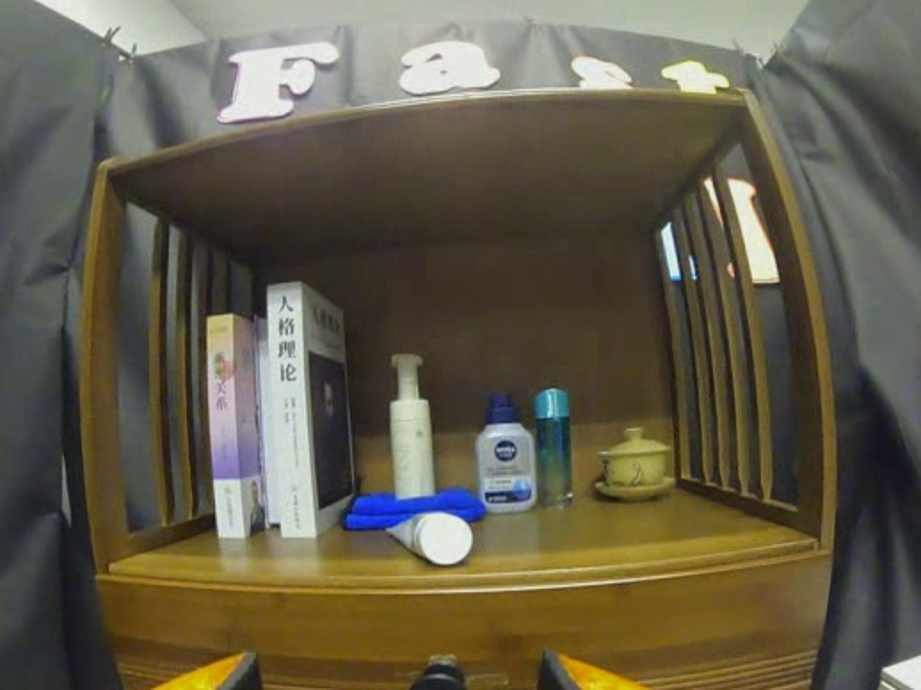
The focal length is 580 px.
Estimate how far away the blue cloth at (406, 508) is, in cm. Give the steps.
Physical span ≈ 13.4 cm
Edge pixels: (346, 513), (483, 504)
Span in the image = √((483 - 346)² + (513 - 504)²) = 137 px
Depth = focal length · physical span / span in the image = 580 · 13.4 / 137 = 56.7 cm
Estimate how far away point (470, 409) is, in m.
0.71
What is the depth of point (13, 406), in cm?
81.7
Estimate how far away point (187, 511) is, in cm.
54.5
